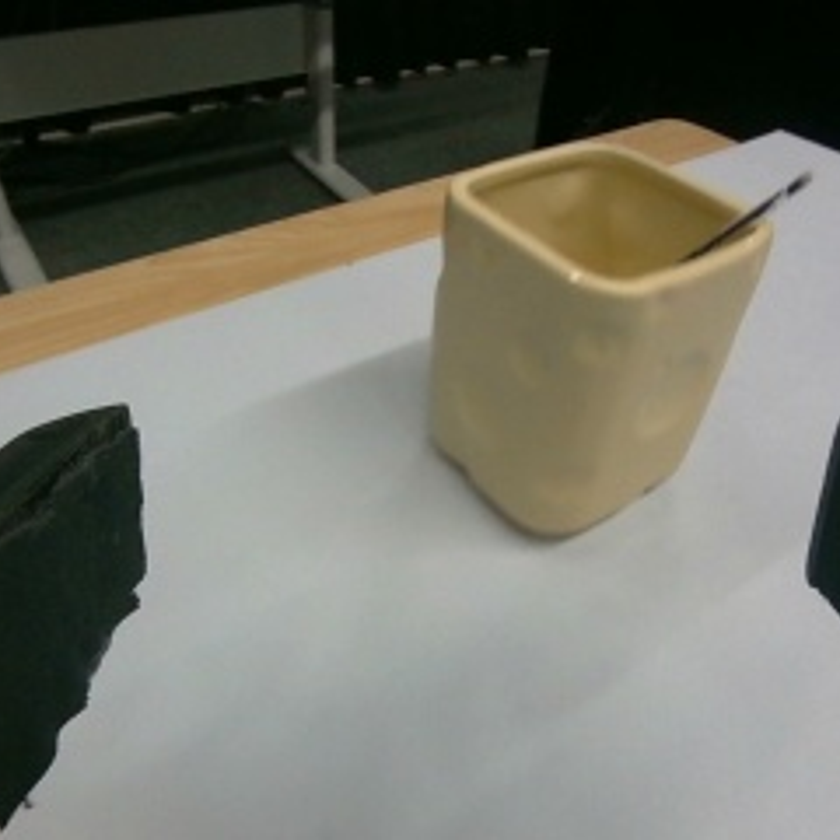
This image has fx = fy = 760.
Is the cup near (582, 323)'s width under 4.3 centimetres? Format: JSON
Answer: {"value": false}
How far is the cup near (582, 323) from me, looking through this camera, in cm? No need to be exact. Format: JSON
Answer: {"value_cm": 21}
